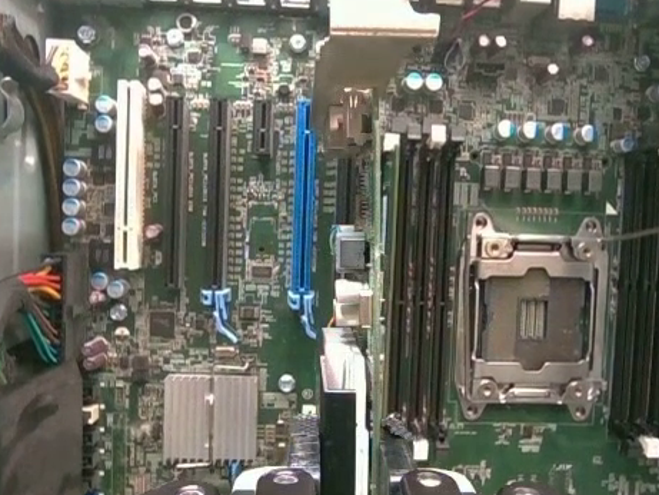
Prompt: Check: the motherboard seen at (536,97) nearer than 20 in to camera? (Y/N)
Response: Y

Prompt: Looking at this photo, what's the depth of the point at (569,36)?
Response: 11.0 in

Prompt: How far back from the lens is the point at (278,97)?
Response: 10.7 in

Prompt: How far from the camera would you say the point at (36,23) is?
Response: 9.9 in

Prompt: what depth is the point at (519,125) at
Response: 11.0 in

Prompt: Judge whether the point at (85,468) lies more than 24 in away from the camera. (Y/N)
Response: N

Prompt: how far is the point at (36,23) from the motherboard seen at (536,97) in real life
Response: 9.3 in

